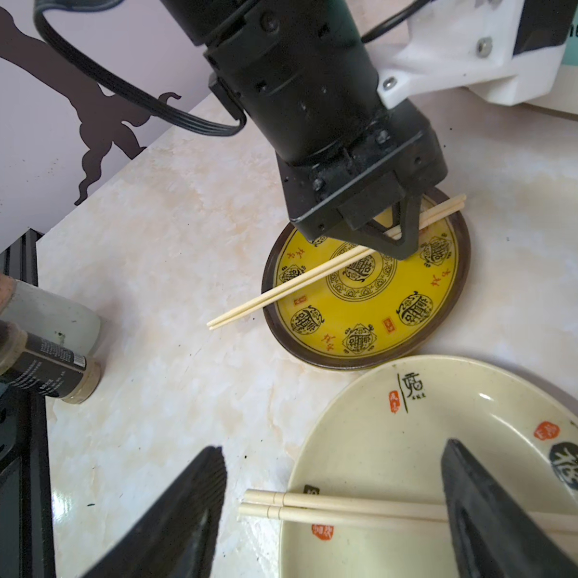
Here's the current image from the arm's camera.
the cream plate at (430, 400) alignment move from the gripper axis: 5.2 centimeters to the right, then 4.5 centimeters down
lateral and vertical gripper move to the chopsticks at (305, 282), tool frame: 2.1 centimeters to the left, then 2.1 centimeters down
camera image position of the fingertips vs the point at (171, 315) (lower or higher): lower
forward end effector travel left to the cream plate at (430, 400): 6.6 centimeters
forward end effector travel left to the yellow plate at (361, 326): 11.8 centimeters
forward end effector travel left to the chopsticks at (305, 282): 14.9 centimeters
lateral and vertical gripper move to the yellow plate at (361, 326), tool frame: 1.8 centimeters to the right, then 3.5 centimeters down
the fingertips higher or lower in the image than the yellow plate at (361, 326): lower
